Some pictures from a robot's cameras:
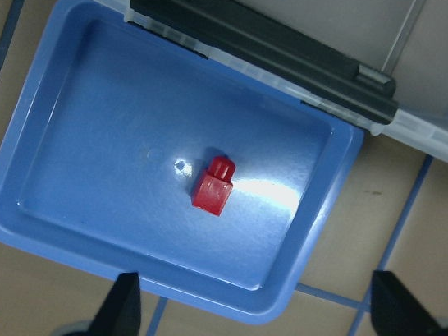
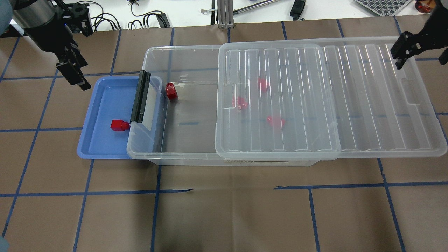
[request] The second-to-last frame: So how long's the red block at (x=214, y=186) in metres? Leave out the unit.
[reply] 0.061
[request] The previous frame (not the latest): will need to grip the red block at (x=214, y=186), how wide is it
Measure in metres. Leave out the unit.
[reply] 0.036
